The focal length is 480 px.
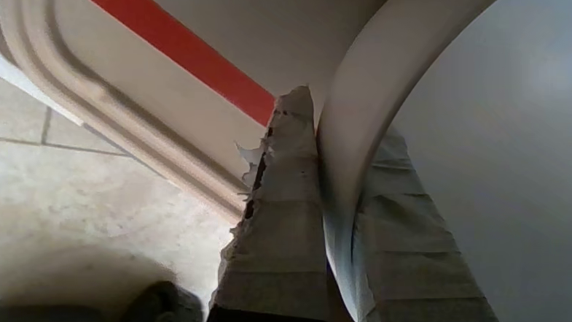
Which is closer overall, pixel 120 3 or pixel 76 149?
pixel 120 3

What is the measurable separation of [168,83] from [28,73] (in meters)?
0.065

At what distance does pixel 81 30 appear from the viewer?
0.216 m

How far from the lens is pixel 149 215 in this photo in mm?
698

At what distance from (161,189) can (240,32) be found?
0.584m

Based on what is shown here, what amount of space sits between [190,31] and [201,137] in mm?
127

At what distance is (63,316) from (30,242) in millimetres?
118

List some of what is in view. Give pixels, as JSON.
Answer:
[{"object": "dish", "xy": [550, 143]}]

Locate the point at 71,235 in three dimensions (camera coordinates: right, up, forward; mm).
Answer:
(-300, -103, 662)

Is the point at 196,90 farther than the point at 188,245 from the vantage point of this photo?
No

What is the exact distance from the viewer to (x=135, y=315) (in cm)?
72.7

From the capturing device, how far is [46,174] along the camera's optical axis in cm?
61.5

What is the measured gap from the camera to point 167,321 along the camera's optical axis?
2.045 feet

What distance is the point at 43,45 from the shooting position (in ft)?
0.709

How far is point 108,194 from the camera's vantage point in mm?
660

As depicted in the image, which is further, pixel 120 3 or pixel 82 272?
pixel 82 272

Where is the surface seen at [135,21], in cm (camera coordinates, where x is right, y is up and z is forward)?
(-4.0, 3.7, 12.2)

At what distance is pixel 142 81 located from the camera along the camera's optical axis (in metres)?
0.232
